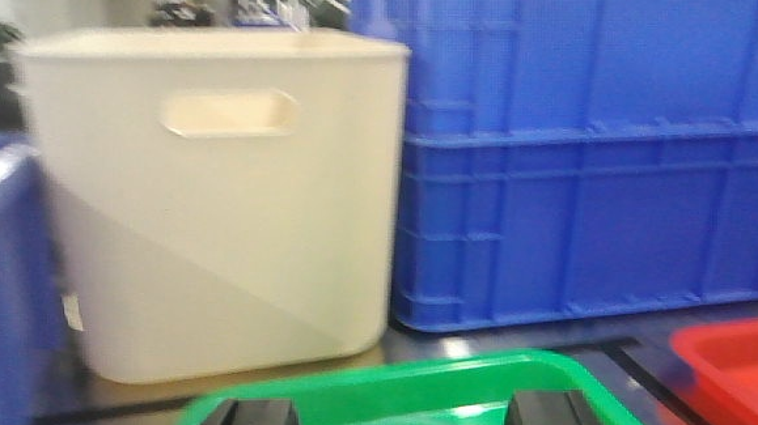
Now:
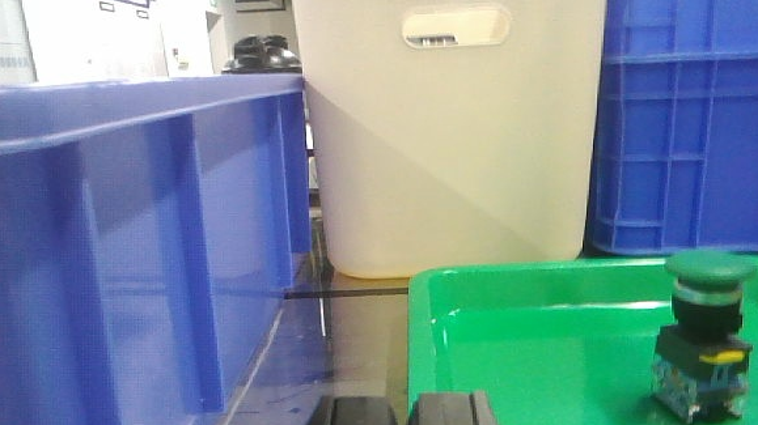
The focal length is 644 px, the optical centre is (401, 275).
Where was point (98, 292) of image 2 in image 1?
out of view
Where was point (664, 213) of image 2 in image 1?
[464, 290]
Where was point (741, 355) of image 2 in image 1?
out of view
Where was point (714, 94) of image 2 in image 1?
[510, 177]
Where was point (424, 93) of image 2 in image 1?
[198, 186]
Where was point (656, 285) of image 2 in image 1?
[453, 395]
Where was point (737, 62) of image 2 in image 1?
[532, 146]
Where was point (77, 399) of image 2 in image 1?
out of view
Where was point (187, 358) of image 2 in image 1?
out of view
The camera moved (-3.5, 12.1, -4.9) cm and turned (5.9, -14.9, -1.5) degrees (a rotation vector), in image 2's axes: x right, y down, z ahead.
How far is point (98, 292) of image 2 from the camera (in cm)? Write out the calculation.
In image 1: out of view, so can't triangulate
Depth ≈ 18.4 cm
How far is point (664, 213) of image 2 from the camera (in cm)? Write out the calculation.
In image 1: (464, 290)
Lens distortion: small
Corrected for the turn = (464, 290) rotated by (-5.9, 14.9, 1.5) degrees = (642, 364)
Shift in y = 364 − 213 = 151 px
Pixels from centre = 364 − 275 = 89 px
Depth = (focal length × move down − pixels from centre × move ahead) ÷ shift = (644 × 12.1 − 89 × (-4.9)) ÷ 151 = (7792.4 − (-436.1)) ÷ 151 = 8228.5 ÷ 151 = 54.5 cm
